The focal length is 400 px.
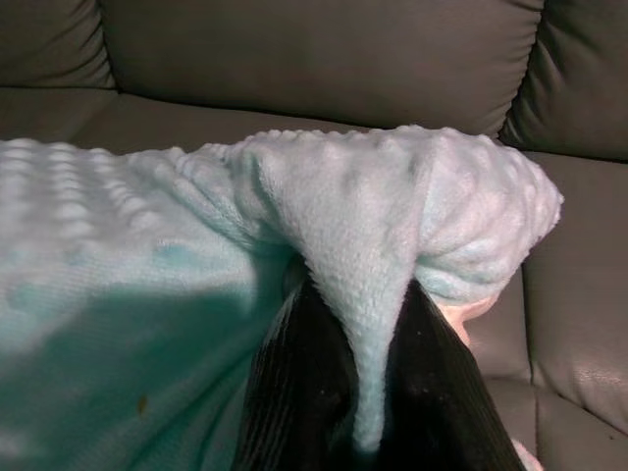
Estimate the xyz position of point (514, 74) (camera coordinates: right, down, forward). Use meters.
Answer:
(0.228, -0.184, 0.457)

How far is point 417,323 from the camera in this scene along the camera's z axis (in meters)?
0.064

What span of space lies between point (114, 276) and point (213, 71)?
47.1 centimetres

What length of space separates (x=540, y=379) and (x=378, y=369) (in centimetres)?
35.1

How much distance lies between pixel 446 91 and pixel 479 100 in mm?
42

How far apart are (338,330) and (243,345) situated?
45 millimetres

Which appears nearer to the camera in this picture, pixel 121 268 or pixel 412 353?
pixel 412 353

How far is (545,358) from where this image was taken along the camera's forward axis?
352 mm

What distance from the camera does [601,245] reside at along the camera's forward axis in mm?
403

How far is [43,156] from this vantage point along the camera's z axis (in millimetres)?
147

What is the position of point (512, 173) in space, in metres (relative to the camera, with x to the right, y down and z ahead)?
(0.059, -0.018, 0.119)

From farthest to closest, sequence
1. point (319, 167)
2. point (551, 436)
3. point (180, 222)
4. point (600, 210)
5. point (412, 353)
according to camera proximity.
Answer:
1. point (600, 210)
2. point (551, 436)
3. point (180, 222)
4. point (319, 167)
5. point (412, 353)

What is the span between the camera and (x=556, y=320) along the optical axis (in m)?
0.368

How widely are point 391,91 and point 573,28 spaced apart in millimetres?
195

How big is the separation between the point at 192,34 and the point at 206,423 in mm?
508

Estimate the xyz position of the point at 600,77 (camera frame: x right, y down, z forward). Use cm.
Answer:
(30.2, -16.8, 42.6)

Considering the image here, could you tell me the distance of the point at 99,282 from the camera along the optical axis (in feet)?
0.307

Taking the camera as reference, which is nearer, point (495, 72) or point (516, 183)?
point (516, 183)

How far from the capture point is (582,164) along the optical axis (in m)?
0.465

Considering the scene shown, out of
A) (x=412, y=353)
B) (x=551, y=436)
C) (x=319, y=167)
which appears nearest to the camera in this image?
(x=412, y=353)

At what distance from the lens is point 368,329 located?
0.064 metres

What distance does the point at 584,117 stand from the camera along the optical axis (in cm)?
45.1

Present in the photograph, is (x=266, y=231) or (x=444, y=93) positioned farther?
(x=444, y=93)
